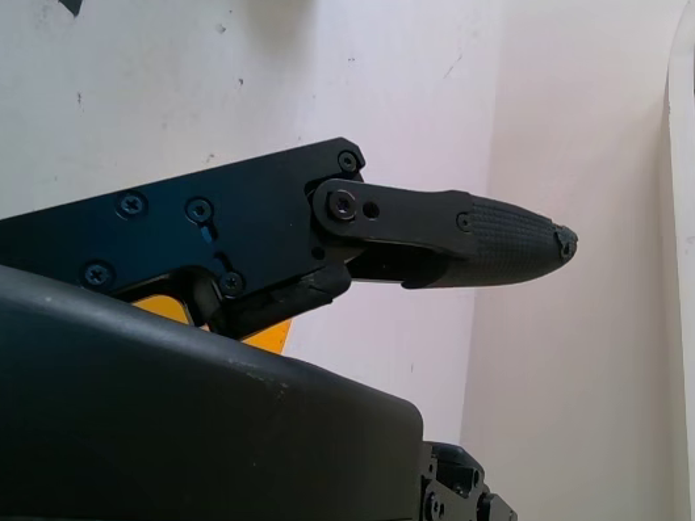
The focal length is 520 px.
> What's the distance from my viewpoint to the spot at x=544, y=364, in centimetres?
68.0 centimetres
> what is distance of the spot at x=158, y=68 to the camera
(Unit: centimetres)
20.9 centimetres
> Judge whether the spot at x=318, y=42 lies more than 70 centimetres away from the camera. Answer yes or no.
No
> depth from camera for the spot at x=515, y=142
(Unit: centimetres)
78.6 centimetres
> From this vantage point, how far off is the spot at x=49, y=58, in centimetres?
17.3 centimetres
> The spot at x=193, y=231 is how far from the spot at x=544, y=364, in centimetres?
68.1 centimetres
